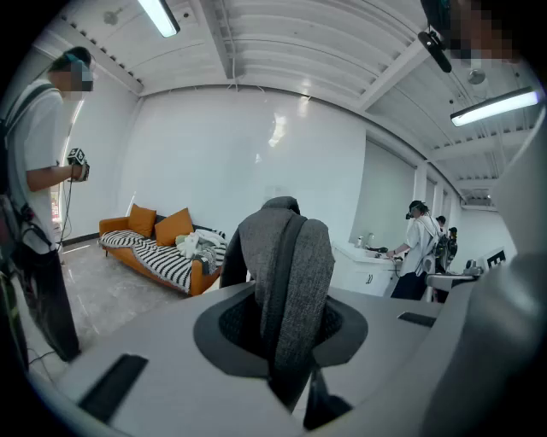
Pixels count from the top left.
What distance is point x=302, y=329 from the camera at? Tell me briefly.
Answer: 0.06 m from the camera.
Work out whether point x=383, y=150 or point x=176, y=133 is the more distant one. Tell me briefly.
Answer: point x=383, y=150
How far from the camera would you say point x=165, y=253 is? Tell me briefly.
Answer: 1.08 m or so.
Quick sanity check: point x=349, y=134 more than 2.4 m out from the camera? Yes or no?
Answer: no
